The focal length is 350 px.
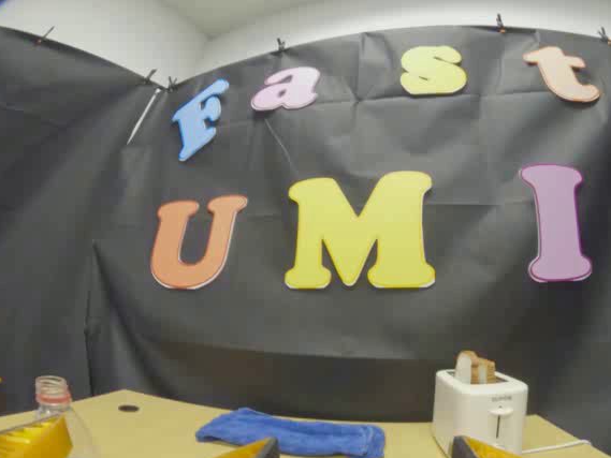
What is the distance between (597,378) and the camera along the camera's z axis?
472 millimetres

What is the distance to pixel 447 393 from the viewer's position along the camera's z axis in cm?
49.6

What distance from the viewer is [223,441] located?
1.765ft

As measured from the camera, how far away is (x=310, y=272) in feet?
2.688

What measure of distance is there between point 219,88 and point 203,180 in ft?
1.630

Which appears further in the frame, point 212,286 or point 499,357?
point 212,286

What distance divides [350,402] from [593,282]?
24.99 inches

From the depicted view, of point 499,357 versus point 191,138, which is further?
point 191,138

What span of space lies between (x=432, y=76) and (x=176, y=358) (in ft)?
3.876

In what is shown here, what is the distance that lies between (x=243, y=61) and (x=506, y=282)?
4.425 ft

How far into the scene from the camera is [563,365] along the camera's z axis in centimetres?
52.9

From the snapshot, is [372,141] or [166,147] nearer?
[372,141]

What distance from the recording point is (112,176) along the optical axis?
3.910 ft

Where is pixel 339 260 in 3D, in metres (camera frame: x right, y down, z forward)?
(0.081, 0.083, 0.802)

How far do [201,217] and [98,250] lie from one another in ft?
1.440

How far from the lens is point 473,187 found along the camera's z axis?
729 millimetres

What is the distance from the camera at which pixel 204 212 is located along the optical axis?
101.9 cm

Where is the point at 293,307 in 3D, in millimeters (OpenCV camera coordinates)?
(-31, 209, 797)

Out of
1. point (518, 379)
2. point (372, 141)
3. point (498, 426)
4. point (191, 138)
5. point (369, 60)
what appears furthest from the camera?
point (191, 138)

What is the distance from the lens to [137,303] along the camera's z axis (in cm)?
94.2

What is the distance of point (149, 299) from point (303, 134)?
705 millimetres

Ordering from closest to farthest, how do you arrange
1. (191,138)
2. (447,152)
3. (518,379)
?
(518,379), (447,152), (191,138)

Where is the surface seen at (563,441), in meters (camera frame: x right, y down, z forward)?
(0.474, 0.438, 0.384)
